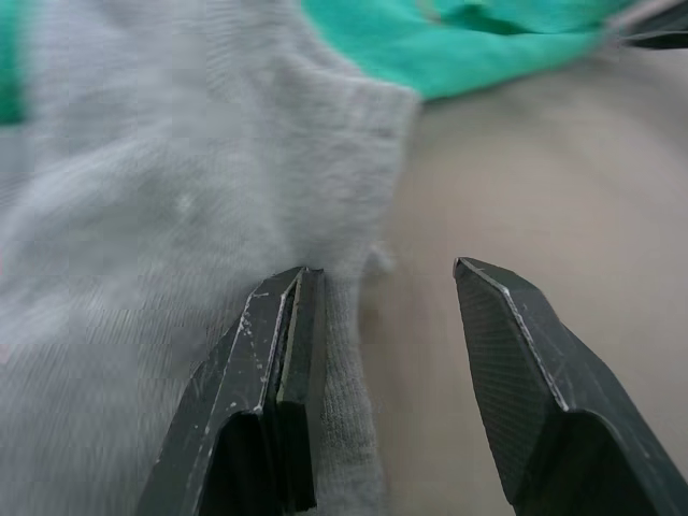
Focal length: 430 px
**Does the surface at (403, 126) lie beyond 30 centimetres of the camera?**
no

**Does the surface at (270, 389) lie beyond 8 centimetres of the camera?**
no

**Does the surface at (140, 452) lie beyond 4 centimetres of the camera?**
yes

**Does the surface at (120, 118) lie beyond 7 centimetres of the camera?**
yes

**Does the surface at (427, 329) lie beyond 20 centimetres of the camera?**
no

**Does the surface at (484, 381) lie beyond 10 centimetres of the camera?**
no

